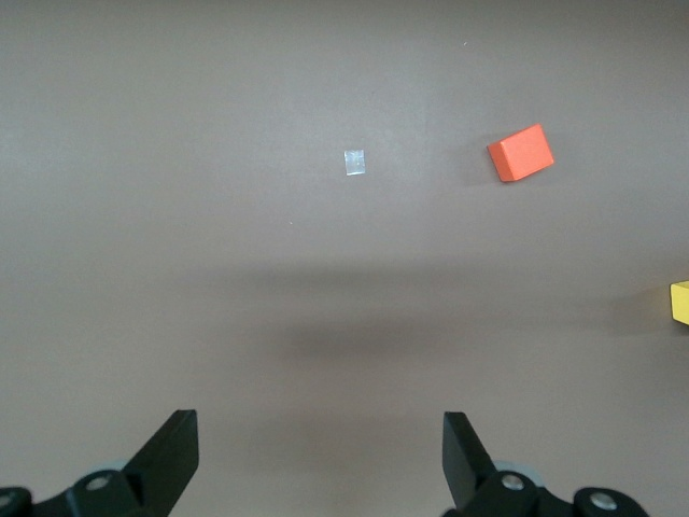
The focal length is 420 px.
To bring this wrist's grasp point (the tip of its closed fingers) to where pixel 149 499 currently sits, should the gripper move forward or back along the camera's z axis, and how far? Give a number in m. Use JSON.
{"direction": "back", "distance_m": 0.048}

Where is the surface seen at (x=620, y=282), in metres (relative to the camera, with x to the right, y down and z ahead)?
(0.360, 0.026, 0.545)

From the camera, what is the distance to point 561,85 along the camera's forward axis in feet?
1.669

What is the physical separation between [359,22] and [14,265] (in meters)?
0.555

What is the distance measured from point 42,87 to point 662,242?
81.8 centimetres

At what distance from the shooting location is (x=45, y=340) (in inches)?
22.73

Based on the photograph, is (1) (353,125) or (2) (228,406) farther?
(2) (228,406)

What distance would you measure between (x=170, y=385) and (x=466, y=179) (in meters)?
0.490

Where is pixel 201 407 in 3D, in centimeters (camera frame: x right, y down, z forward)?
(-20.7, 20.4, 58.8)

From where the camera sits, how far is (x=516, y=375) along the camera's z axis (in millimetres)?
569

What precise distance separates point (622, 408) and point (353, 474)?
388 mm

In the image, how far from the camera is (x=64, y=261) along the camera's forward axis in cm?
55.9

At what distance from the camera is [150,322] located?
56.9 centimetres

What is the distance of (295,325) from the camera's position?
1.854 ft

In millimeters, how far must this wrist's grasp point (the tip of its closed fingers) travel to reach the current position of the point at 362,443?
469

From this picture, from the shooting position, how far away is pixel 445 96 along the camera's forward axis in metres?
0.514

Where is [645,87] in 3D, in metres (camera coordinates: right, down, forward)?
(0.365, -0.215, 0.507)

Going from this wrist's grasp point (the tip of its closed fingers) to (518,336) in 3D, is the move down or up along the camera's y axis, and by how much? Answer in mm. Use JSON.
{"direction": "down", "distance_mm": 37}

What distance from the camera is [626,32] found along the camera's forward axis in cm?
49.8

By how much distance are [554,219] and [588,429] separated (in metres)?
0.301

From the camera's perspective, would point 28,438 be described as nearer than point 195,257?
No

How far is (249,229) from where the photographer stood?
0.546m

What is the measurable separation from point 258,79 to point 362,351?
37.6 cm

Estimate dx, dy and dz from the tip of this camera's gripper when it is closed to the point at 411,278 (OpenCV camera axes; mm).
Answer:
(95, -42, 387)

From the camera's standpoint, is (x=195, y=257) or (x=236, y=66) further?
(x=195, y=257)
